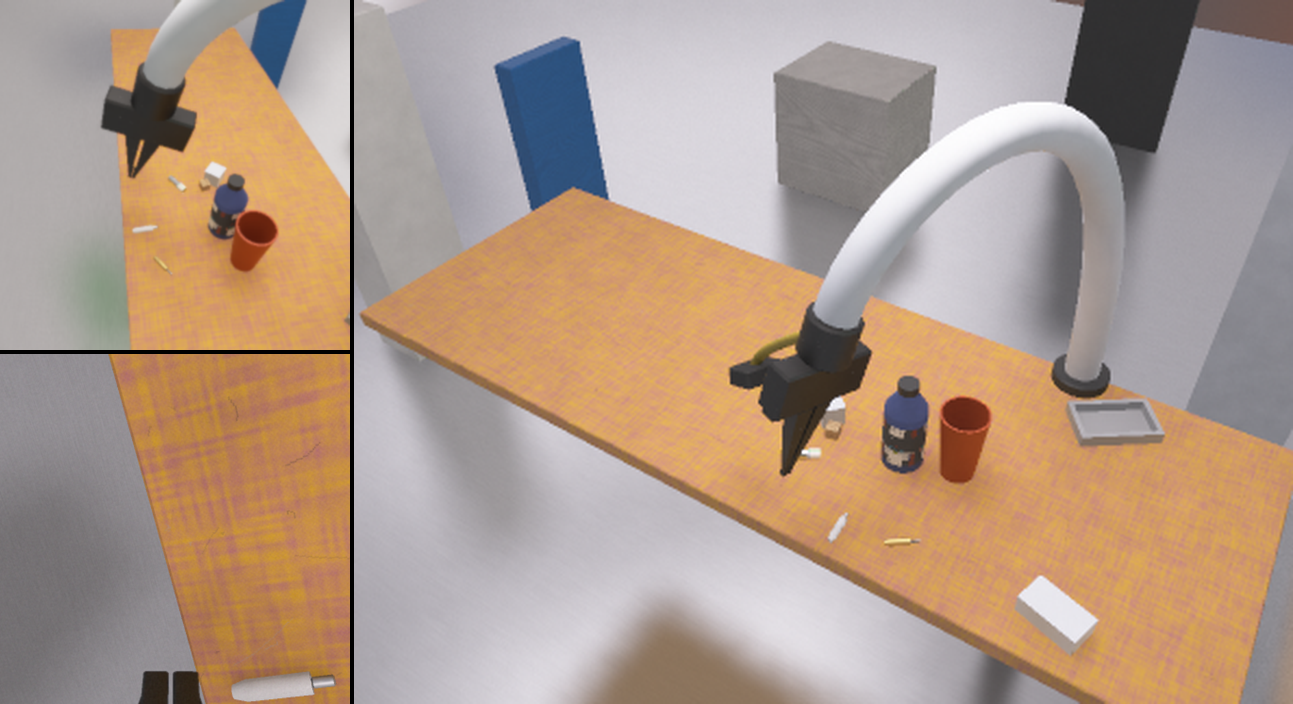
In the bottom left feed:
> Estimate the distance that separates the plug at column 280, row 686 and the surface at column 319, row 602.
46 millimetres
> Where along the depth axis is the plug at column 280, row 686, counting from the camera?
197 millimetres
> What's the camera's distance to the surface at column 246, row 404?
170 millimetres
